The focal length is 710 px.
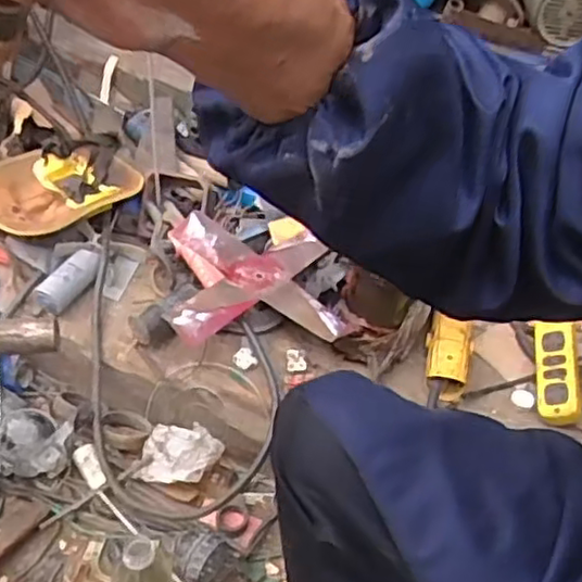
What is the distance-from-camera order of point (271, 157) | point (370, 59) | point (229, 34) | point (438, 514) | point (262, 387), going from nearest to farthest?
point (229, 34) < point (370, 59) < point (271, 157) < point (438, 514) < point (262, 387)

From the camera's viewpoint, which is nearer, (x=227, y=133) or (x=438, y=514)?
(x=227, y=133)

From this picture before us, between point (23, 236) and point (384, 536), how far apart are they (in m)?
0.822

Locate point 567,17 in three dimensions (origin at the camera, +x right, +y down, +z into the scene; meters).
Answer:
(0.606, -0.598, 1.528)

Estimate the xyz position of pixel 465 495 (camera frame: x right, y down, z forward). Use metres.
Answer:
(0.135, 0.159, 0.541)

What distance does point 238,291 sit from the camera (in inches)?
42.19

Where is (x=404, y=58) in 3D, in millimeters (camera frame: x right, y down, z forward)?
(43, -88, 268)

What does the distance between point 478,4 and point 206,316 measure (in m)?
1.005

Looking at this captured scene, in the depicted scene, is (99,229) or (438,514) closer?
(438,514)

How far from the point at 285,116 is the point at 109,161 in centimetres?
105.2

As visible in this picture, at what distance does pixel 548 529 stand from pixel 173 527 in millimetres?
621

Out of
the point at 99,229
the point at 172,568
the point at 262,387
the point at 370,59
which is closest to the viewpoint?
the point at 370,59

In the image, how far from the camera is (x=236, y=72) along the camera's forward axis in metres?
0.266

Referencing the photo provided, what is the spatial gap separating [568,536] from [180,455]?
63.5 cm

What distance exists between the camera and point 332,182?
287 millimetres

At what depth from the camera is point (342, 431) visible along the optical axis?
0.567 m

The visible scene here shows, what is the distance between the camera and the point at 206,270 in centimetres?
112.8

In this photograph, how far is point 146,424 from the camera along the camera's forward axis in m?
1.170

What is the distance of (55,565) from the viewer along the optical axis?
3.258 ft

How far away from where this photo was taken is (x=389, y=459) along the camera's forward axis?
1.823 feet

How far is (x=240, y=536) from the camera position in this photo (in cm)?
102.9

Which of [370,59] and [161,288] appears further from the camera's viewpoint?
[161,288]
